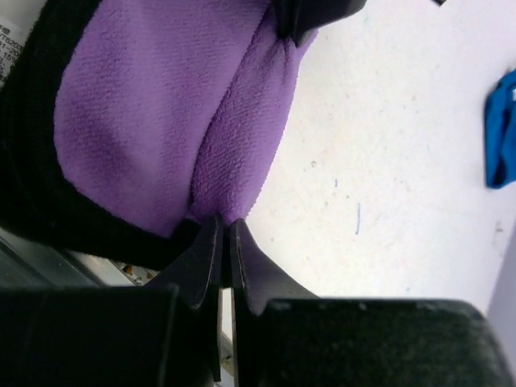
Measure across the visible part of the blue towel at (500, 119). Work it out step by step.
Actual size ≈ 15.1 cm
Edge pixels: (500, 82), (500, 187)
Size in the image = 187 - 82 = 105 px
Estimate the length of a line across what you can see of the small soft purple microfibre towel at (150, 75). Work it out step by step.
Actual size ≈ 9.0 cm
Edge pixels: (77, 47), (283, 126)
Size in the image = sqrt((283 - 77)^2 + (126 - 47)^2) = 221 px
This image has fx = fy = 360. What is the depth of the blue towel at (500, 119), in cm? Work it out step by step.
Distance = focal length * actual size / size in the image = 360 * 15.1 / 105 = 51.8 cm
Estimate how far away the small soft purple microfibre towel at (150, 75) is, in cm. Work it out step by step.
Distance = focal length * actual size / size in the image = 360 * 9.0 / 221 = 14.7 cm
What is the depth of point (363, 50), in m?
0.260
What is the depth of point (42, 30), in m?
0.114
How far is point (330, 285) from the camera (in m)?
0.258
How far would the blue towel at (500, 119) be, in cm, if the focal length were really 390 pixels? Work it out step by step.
Distance = focal length * actual size / size in the image = 390 * 15.1 / 105 = 56.1 cm
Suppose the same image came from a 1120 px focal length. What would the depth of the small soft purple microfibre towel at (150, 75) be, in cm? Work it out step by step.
Distance = focal length * actual size / size in the image = 1120 * 9.0 / 221 = 45.6 cm
